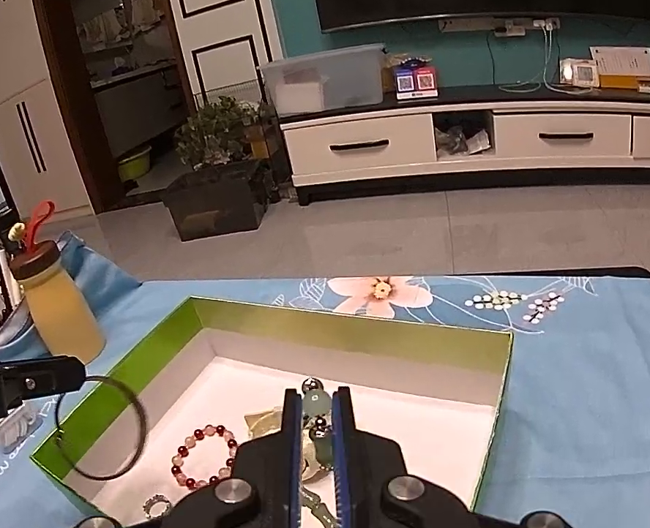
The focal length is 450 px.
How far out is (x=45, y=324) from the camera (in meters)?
0.428

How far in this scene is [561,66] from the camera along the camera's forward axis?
164.0 cm

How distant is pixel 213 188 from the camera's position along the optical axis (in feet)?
5.852

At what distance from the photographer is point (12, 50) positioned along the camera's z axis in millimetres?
2082

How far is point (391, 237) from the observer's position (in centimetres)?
157.1

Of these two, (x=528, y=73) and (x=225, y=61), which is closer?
(x=528, y=73)

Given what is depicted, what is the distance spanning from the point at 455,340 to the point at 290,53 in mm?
1946

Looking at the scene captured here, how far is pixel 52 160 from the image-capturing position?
2.460 meters

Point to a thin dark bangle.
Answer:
(104, 429)

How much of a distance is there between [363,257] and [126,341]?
42.24 inches

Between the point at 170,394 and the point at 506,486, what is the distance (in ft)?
0.930

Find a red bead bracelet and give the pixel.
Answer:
[203, 458]

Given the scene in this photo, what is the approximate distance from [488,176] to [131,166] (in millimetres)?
2447

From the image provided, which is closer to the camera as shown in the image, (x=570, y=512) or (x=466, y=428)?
(x=570, y=512)

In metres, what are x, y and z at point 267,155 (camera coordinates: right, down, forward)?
(-0.254, -0.486, 1.965)

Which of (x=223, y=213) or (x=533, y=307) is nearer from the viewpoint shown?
(x=533, y=307)

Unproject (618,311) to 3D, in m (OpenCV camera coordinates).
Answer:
(0.283, 0.042, 0.367)

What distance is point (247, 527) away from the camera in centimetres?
7.1

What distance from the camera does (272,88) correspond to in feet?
5.578
